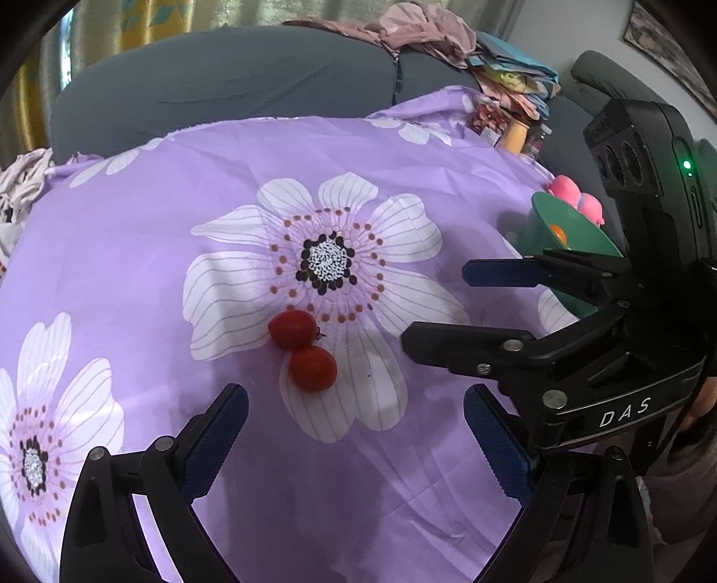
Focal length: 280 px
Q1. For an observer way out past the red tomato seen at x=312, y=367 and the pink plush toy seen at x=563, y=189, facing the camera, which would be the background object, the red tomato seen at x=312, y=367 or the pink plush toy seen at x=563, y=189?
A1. the red tomato

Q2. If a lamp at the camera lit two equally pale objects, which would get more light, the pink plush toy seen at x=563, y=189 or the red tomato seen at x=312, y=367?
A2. the red tomato

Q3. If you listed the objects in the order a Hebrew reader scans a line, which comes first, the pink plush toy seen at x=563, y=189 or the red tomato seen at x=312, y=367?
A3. the pink plush toy

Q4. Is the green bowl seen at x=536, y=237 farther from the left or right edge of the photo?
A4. left

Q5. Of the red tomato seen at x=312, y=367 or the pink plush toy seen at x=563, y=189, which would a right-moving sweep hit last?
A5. the pink plush toy

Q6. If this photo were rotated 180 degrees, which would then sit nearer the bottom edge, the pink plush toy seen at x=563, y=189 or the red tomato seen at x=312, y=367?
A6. the pink plush toy

